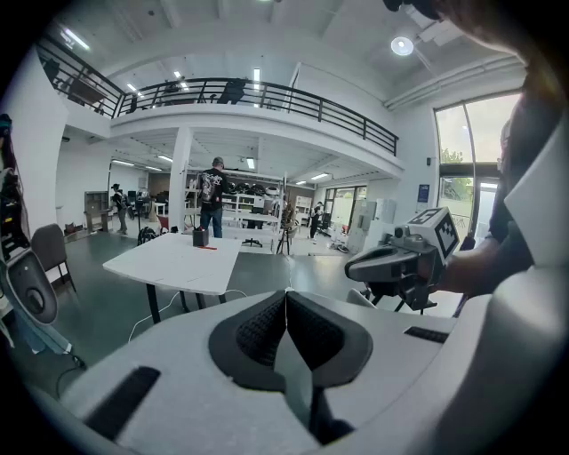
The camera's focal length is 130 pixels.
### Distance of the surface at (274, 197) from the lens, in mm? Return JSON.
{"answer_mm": 2645}

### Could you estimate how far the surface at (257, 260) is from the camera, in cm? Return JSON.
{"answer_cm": 254.5}

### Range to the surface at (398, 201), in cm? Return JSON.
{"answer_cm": 321.9}

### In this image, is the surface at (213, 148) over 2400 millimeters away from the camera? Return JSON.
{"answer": true}

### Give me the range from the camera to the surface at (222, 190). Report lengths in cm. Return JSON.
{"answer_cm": 203.8}

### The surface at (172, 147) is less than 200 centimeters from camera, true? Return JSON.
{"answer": false}

